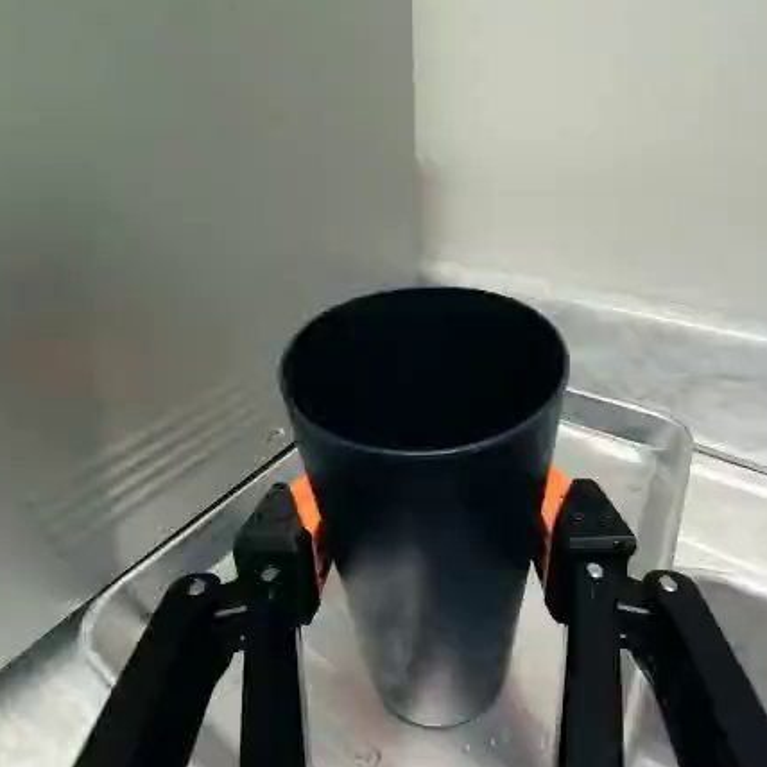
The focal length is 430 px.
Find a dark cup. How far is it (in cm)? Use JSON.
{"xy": [422, 391], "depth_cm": 15.8}
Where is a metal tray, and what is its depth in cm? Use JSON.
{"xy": [620, 445], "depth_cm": 33.0}
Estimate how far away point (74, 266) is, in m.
0.154
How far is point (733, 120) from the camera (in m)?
0.263
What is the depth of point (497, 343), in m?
0.142
